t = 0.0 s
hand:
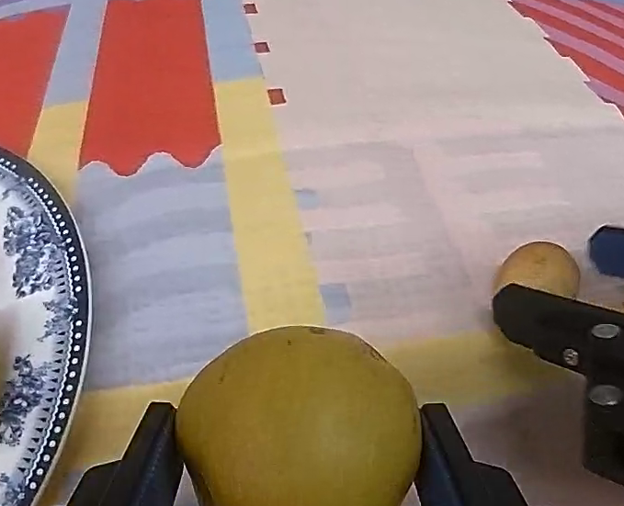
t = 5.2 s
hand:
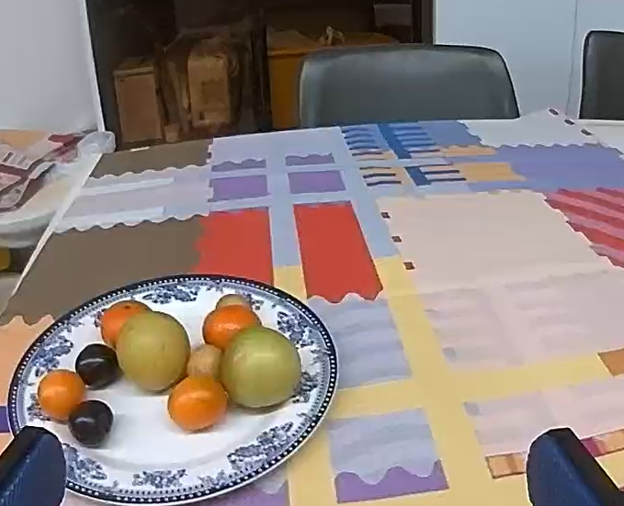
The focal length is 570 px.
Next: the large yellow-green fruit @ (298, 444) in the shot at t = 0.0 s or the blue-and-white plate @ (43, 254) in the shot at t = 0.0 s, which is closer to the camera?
the large yellow-green fruit
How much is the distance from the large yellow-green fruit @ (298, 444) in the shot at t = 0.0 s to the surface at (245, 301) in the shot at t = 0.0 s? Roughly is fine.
~10 cm
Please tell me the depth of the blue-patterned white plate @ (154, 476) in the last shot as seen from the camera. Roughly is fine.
~28 cm
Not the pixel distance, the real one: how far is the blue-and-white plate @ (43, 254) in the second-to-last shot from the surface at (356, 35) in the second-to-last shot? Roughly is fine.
~21 cm
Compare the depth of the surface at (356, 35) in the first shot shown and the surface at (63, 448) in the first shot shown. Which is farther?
the surface at (356, 35) in the first shot shown
